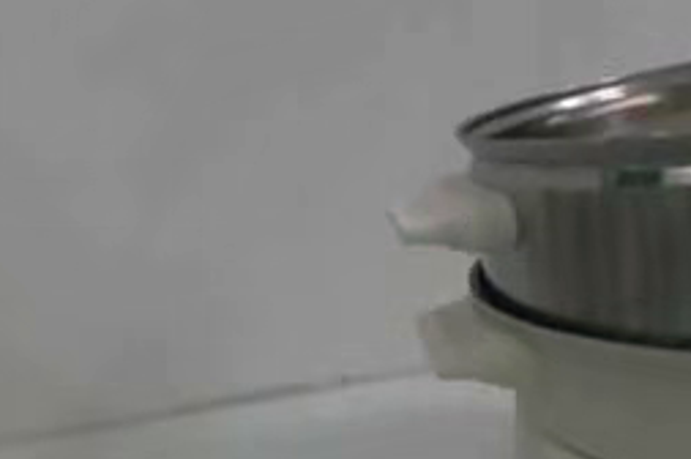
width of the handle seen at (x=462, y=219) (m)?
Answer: roughly 0.053 m
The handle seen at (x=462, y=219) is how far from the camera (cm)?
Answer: Estimated at 36.3 cm.
